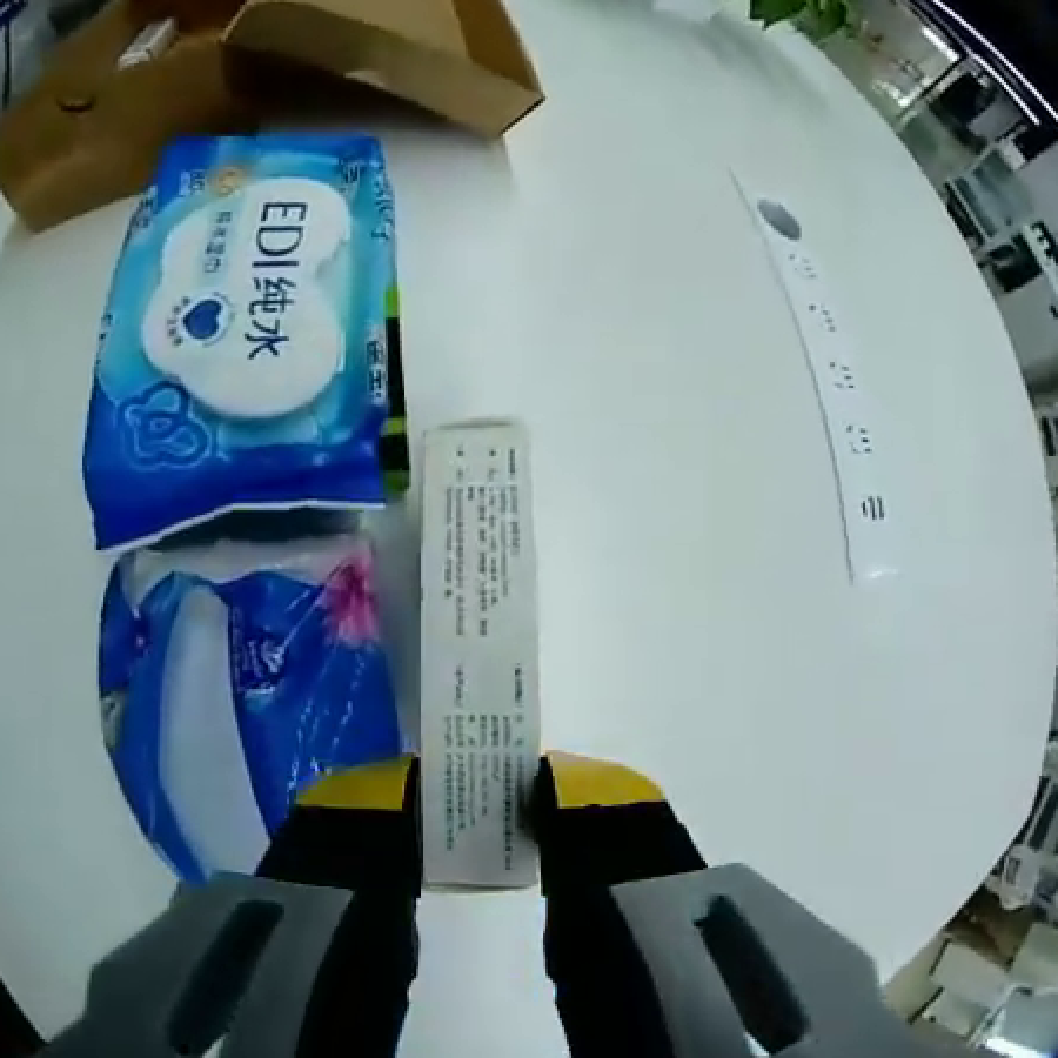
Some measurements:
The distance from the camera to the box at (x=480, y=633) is 11.4 centimetres.
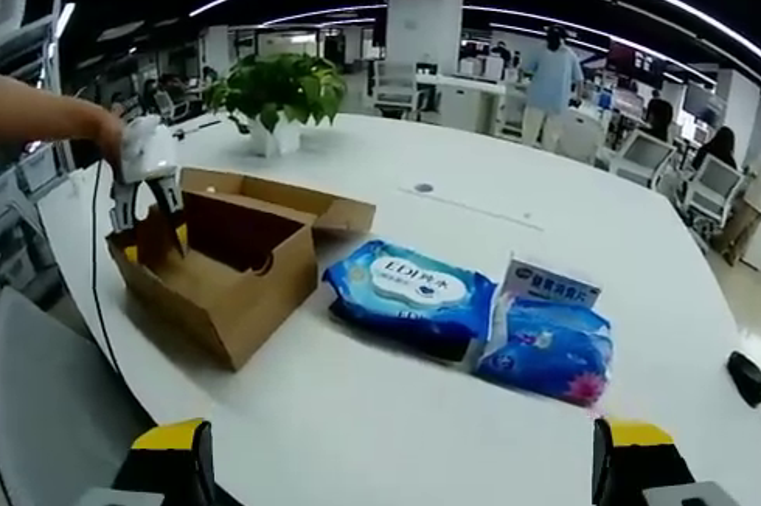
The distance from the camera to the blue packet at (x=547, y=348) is 27.6 centimetres.
